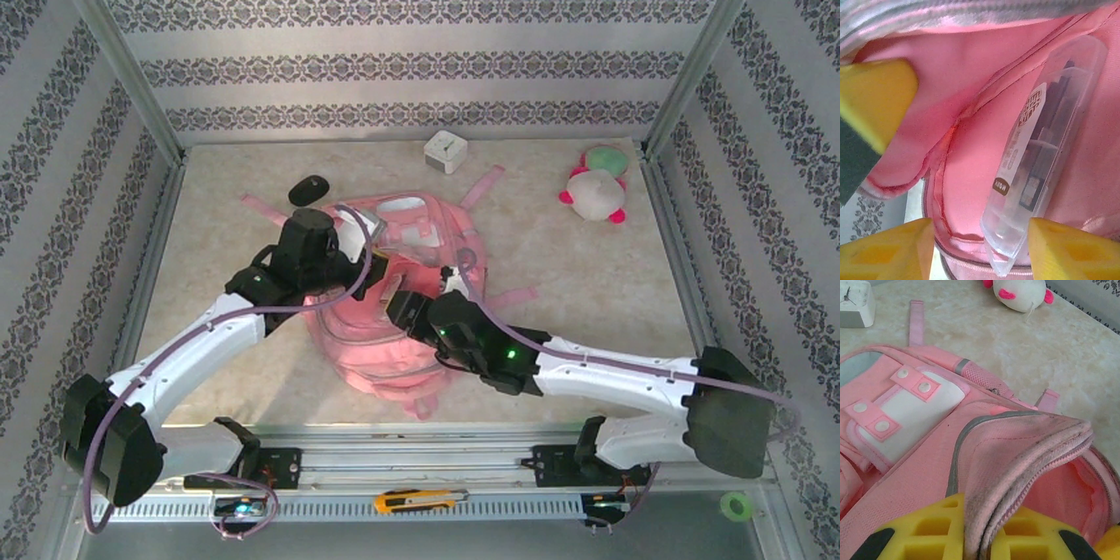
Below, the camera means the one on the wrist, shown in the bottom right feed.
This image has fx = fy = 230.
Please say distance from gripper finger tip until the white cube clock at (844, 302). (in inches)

The gap is 17.7 inches.

